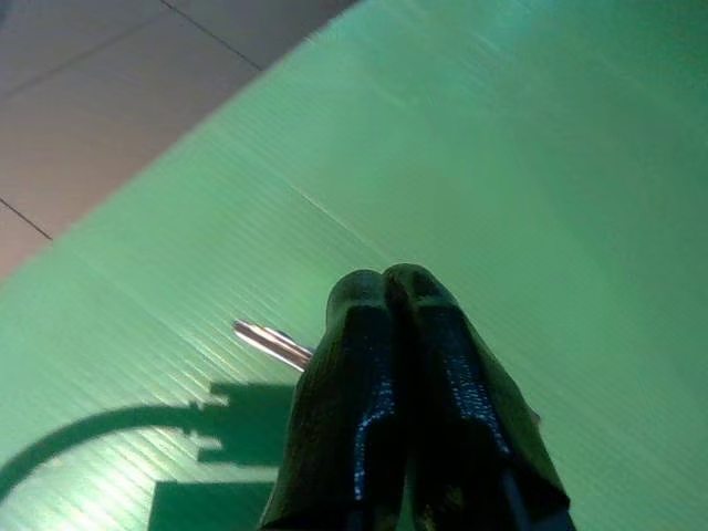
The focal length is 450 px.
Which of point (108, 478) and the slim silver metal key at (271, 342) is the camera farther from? the slim silver metal key at (271, 342)
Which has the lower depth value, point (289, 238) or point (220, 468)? point (220, 468)
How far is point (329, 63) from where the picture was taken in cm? 17.1 cm
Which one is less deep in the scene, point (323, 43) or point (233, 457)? point (233, 457)
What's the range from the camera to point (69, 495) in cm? 10.8 cm
